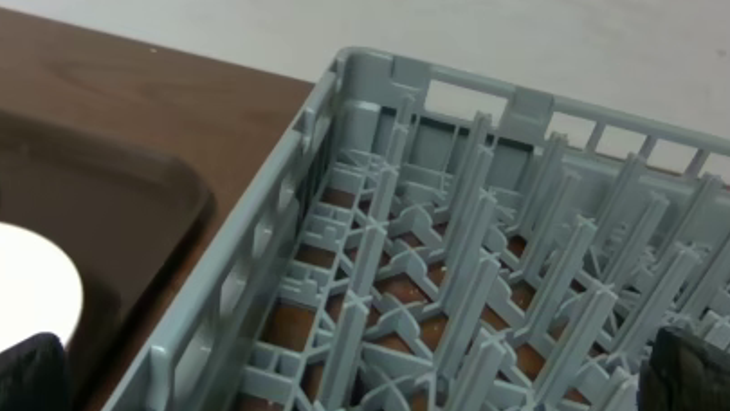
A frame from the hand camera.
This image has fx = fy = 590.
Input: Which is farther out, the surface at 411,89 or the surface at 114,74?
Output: It's the surface at 114,74.
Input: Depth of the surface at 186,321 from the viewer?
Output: 19.0 centimeters.
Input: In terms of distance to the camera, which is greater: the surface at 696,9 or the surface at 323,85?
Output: The surface at 696,9 is deeper.
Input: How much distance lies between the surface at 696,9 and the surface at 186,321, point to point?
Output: Around 55.5 centimeters, point to point.
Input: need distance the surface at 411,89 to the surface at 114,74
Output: Somewhere around 28.5 centimeters.
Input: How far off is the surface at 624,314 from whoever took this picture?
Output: The surface at 624,314 sits about 39.0 centimeters away.
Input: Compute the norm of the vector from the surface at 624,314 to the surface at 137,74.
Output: It's about 45.7 centimeters.
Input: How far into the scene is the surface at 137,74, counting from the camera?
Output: The camera is 54.3 centimeters from the surface at 137,74.
